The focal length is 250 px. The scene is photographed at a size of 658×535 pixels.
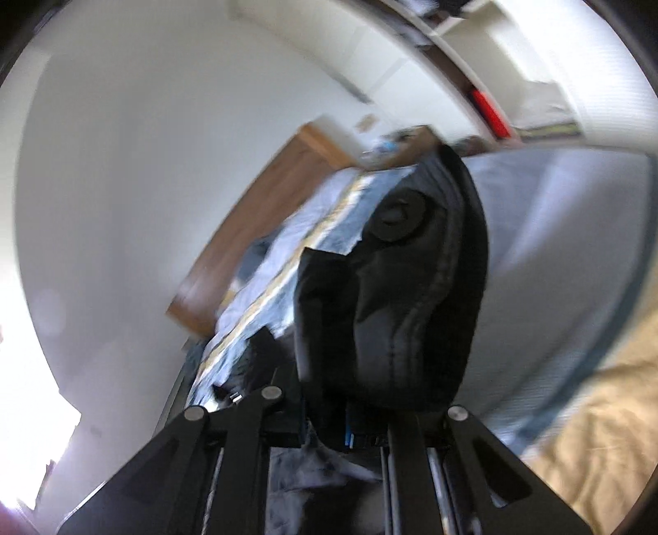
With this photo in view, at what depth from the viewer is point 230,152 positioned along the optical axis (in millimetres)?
1593

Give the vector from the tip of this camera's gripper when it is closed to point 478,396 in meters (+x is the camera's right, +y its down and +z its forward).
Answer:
(0.159, 0.088, 0.076)

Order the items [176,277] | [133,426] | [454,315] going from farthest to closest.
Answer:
[176,277] > [133,426] > [454,315]

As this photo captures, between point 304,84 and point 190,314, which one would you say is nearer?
point 304,84

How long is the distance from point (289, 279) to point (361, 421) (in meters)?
1.126

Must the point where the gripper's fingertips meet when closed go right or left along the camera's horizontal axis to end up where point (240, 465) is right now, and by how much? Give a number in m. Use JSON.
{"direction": "left", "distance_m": 0.021}

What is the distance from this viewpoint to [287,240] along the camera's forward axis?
1485 mm

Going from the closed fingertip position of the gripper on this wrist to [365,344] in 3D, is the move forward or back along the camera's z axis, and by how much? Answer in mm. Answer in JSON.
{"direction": "back", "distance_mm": 64}

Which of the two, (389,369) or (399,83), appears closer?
(389,369)

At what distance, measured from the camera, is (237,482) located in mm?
40

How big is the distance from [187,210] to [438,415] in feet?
6.589

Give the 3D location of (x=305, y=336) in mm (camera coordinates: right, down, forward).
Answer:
(-6, 18, 77)

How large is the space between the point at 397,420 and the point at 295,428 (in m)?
0.030

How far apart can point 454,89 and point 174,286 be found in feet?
7.931

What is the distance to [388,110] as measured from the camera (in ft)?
5.170

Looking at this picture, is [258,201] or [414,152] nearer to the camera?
[414,152]

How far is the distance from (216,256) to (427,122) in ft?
6.000

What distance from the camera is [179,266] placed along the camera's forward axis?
178.2 centimetres

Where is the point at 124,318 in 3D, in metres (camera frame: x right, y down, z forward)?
(-1.893, 0.386, 1.791)

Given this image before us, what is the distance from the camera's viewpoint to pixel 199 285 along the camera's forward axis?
1.825m

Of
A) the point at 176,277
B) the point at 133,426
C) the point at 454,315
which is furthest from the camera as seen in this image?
the point at 176,277

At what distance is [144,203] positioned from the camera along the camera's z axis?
5.107 feet

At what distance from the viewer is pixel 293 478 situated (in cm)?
24.5

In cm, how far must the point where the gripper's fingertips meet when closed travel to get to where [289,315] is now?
74.2

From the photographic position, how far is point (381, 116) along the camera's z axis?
1682 mm

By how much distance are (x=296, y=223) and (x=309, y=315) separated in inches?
57.19

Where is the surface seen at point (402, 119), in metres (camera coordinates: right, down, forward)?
(0.595, -1.214, 1.578)
